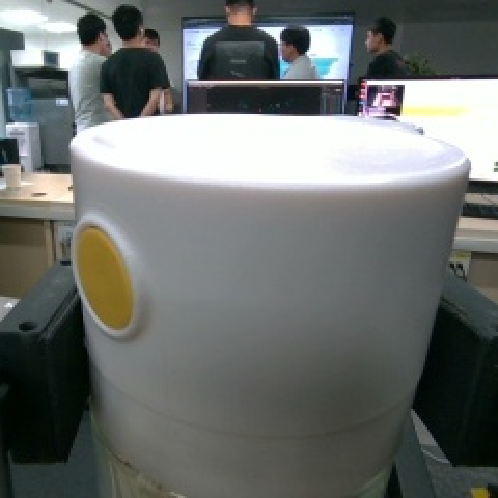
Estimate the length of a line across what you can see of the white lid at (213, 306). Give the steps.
Actual span ~ 5.2 cm
Edge pixels: (84, 306), (436, 306)
Apparent span = 436 - 84 = 352 px
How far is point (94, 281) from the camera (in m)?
0.065
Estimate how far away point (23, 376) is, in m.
0.070
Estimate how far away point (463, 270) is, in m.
1.271
